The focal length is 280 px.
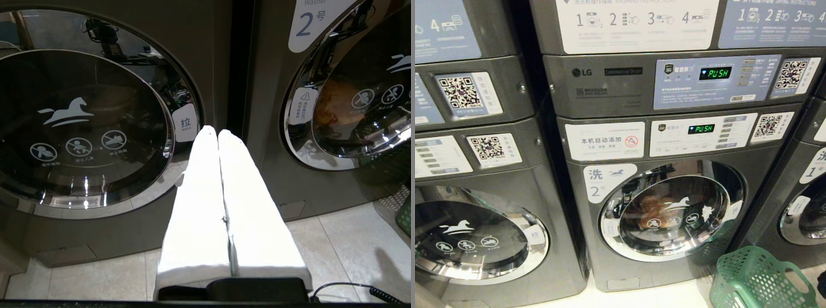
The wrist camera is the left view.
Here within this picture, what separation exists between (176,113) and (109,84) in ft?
0.479

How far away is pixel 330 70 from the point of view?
1.971 ft

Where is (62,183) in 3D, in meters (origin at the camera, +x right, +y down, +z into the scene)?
(-0.345, 0.070, 0.662)

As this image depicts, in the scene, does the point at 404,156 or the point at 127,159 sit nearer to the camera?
the point at 127,159

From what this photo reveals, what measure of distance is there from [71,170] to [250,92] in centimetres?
44.6

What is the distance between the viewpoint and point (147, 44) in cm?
47.1

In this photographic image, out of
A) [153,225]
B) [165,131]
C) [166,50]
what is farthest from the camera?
[153,225]

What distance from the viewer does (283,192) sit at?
924 mm

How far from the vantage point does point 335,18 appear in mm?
512

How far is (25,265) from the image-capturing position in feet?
3.180

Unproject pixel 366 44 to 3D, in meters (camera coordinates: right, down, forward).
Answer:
(0.316, -0.216, 0.579)

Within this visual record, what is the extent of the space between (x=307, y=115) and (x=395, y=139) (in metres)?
0.342

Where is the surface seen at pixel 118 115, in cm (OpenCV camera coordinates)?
(-17.8, -8.0, 56.9)

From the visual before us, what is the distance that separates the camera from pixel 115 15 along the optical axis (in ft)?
1.394

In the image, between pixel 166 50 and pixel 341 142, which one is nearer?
pixel 166 50

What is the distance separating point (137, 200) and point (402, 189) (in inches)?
40.17

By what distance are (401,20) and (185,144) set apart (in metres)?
0.489

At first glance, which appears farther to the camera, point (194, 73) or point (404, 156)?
point (404, 156)

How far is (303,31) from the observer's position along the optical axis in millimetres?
517

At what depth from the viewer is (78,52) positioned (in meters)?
0.459

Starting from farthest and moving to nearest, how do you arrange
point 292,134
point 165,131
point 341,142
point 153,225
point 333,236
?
point 333,236 > point 153,225 > point 341,142 > point 292,134 > point 165,131

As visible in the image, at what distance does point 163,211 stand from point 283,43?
0.563 m

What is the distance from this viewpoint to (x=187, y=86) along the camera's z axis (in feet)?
1.816
